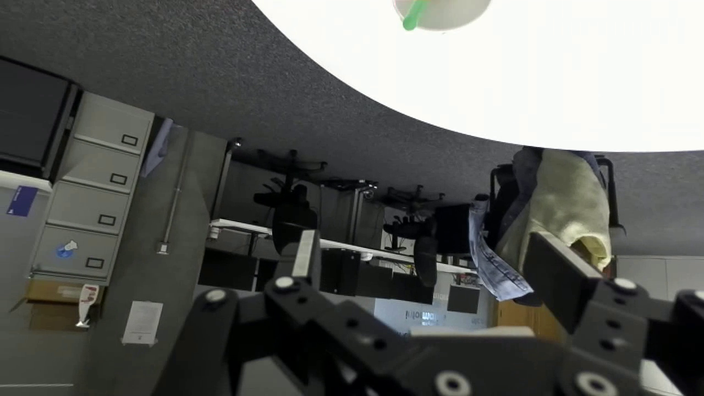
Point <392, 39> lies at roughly 0.56 metres from the camera.
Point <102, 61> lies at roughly 2.25 metres from the camera.
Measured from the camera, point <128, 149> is 2.78 metres away.
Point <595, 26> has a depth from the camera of 0.48 metres.
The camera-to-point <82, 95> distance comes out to 2.67 metres.
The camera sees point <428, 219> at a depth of 3.85 metres.
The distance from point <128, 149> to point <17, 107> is 0.65 metres.
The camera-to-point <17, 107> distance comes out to 2.35 metres.
